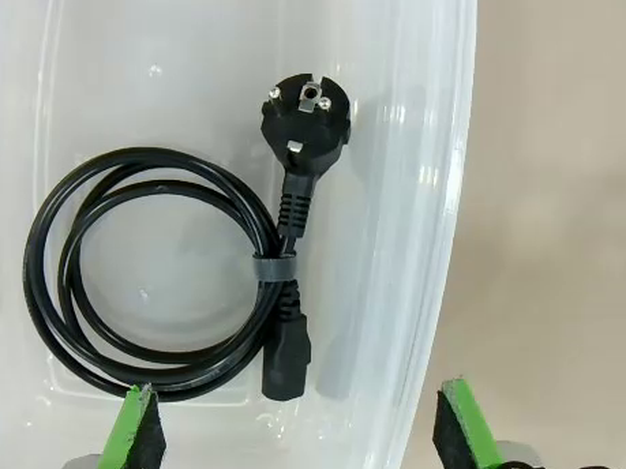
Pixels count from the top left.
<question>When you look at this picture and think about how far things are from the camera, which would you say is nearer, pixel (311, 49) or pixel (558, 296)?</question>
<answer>pixel (311, 49)</answer>
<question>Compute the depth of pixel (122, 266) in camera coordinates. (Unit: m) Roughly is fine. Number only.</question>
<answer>0.23</answer>
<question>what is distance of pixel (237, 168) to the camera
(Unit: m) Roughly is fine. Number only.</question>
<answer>0.23</answer>
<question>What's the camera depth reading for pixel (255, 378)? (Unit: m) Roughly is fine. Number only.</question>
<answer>0.26</answer>
